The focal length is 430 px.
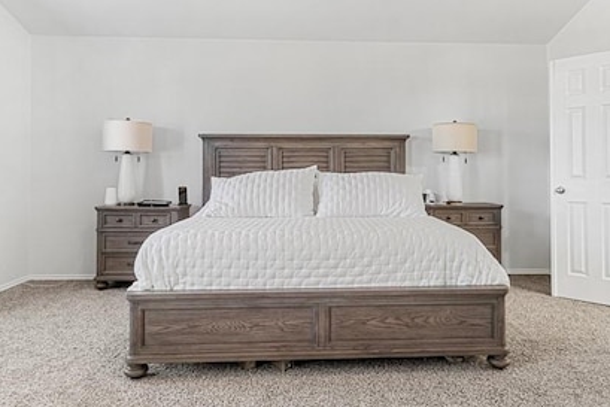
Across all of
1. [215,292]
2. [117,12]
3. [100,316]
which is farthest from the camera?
[117,12]

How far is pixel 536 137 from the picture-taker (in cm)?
459

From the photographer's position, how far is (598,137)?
135 inches

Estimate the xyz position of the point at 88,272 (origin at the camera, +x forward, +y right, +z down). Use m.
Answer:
(4.52, -2.21, 0.69)

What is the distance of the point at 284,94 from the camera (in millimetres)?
4538

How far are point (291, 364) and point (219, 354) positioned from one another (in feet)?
1.29

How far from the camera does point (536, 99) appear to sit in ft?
15.0

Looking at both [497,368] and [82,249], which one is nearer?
[497,368]

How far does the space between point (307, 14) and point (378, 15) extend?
0.68 metres

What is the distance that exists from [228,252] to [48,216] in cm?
315

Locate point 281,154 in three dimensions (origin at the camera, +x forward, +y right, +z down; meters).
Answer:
(4.37, -0.24, -0.51)

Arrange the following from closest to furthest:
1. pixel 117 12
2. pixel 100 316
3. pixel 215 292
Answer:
pixel 215 292 < pixel 100 316 < pixel 117 12

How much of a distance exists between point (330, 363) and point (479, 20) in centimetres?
357

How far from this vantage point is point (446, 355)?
2.31 m

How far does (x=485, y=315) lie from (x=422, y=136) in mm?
2661

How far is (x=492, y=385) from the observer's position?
6.90ft

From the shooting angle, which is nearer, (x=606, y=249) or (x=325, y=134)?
(x=606, y=249)

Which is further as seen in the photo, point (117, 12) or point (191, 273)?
point (117, 12)

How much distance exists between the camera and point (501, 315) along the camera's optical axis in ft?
7.51

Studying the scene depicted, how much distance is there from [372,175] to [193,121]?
2.13 m

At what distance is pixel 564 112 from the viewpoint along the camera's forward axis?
11.9ft

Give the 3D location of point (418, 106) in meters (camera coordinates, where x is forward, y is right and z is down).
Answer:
(4.57, 1.23, -1.05)

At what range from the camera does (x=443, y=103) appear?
4.57 meters
